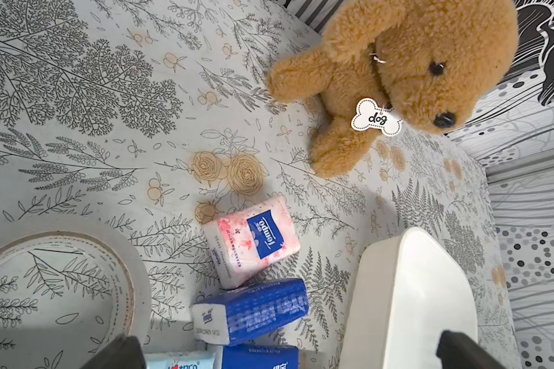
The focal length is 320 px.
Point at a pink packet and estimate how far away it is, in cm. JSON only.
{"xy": [251, 238], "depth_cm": 26.3}
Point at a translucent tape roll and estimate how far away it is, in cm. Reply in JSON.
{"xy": [19, 309], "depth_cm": 18.5}
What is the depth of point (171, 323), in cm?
23.5
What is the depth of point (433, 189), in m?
0.557
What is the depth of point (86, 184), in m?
0.225
